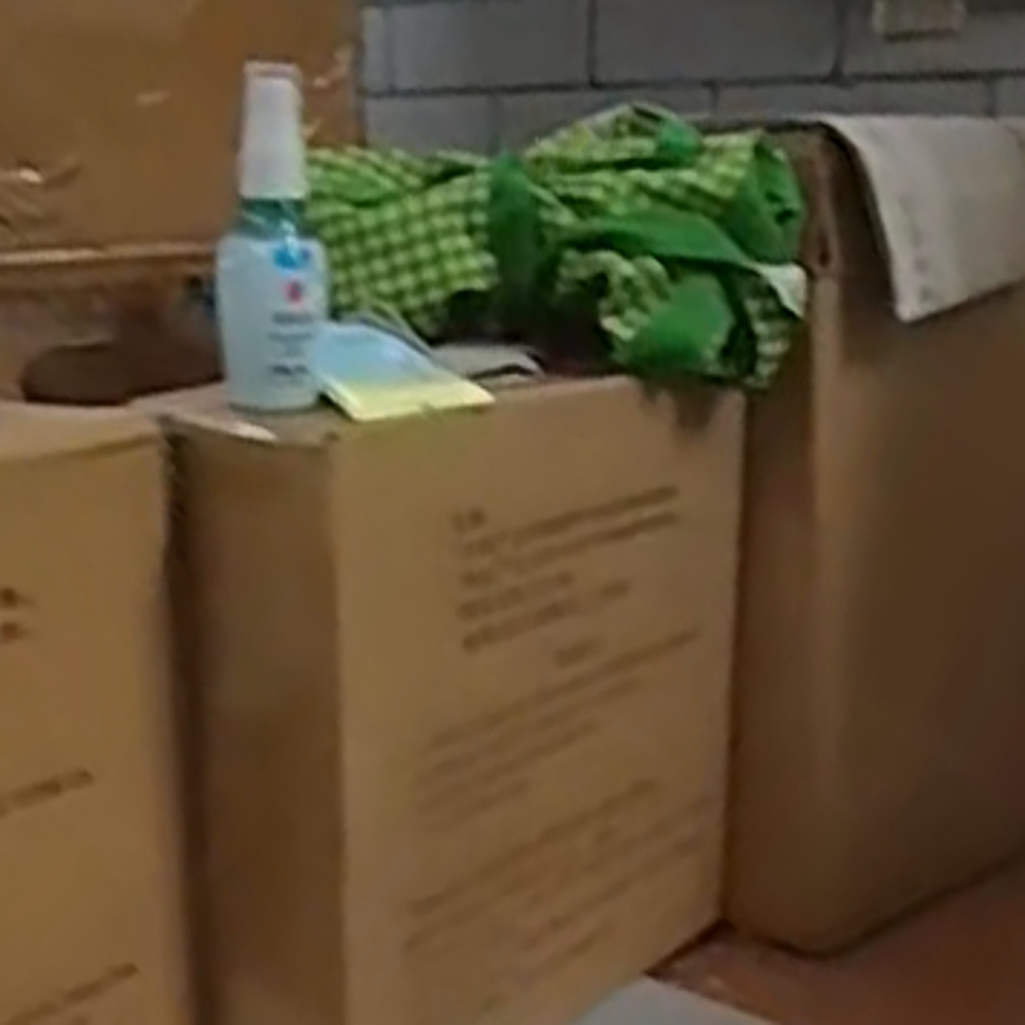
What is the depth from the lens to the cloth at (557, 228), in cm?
76.5
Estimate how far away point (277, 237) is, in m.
0.629
